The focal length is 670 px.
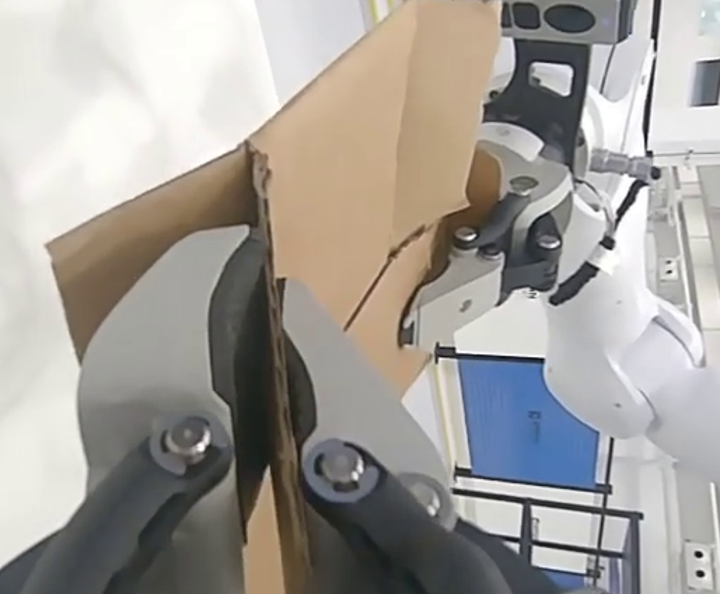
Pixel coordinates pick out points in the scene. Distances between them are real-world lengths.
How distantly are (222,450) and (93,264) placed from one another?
4.8cm

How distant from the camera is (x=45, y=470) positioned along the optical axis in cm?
33.9

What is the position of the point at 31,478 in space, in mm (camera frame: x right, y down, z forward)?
(-169, 94, 328)

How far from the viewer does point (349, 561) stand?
83 millimetres

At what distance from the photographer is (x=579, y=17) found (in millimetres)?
242

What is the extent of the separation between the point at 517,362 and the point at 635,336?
13.439ft

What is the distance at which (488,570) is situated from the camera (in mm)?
76

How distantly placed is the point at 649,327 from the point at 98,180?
0.391 meters

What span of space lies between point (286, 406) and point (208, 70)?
42.8cm

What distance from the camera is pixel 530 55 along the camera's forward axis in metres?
0.311

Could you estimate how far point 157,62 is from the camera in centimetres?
41.9

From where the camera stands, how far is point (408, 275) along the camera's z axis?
22.9 centimetres

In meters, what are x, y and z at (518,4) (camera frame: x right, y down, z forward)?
(0.057, -0.104, 0.245)

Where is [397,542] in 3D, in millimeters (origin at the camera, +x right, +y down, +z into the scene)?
(4, 29, 80)

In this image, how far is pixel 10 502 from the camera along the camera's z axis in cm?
31.3

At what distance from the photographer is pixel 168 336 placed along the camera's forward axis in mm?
101
